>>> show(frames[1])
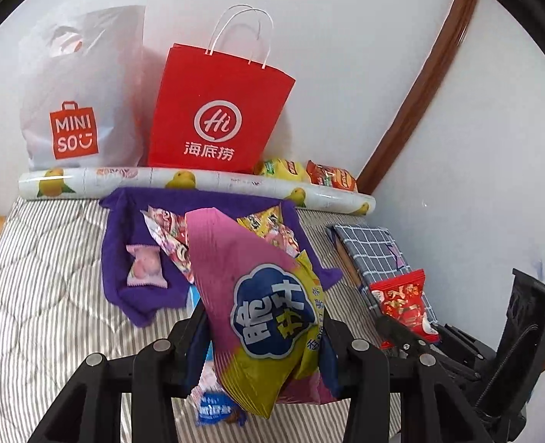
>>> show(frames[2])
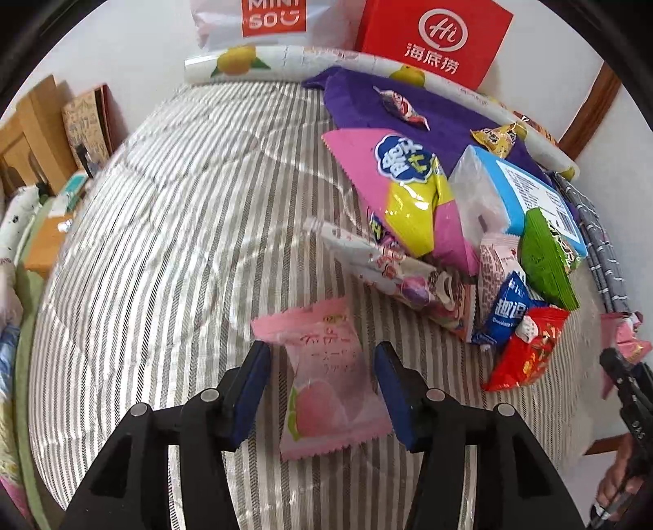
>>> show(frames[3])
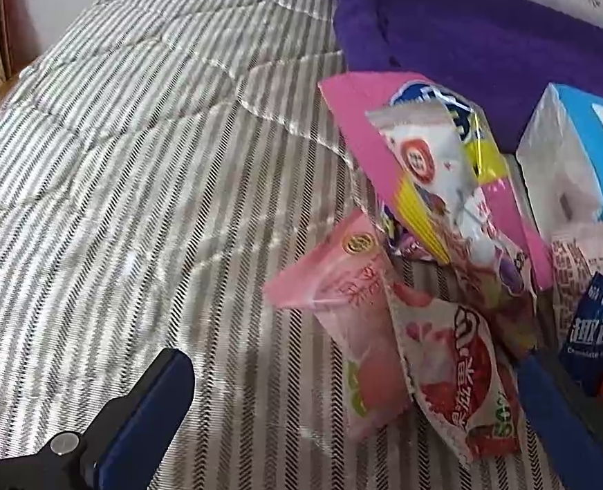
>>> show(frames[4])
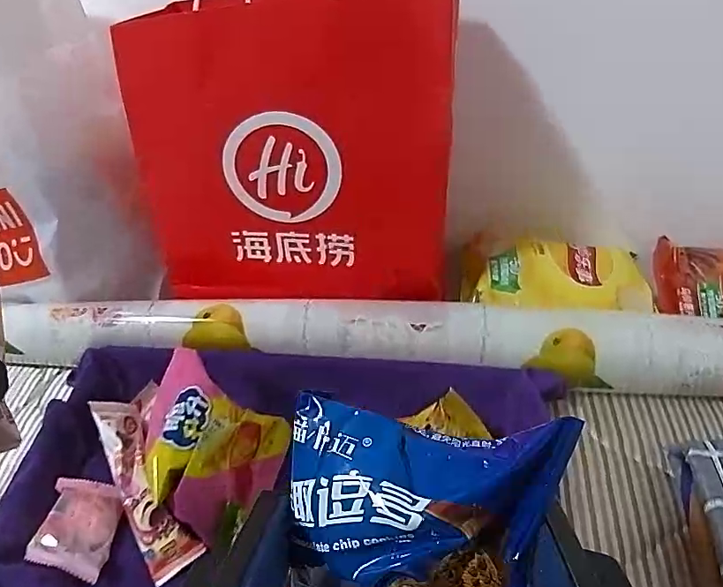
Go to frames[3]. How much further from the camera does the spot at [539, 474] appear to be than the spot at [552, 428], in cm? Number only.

5

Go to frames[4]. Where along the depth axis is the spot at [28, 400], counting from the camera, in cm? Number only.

41

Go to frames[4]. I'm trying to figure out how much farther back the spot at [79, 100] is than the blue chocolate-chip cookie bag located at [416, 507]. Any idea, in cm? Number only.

27

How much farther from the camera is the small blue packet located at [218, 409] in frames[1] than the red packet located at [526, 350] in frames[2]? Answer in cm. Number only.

7

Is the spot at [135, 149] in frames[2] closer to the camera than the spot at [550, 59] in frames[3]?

yes

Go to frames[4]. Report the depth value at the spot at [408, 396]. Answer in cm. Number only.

37

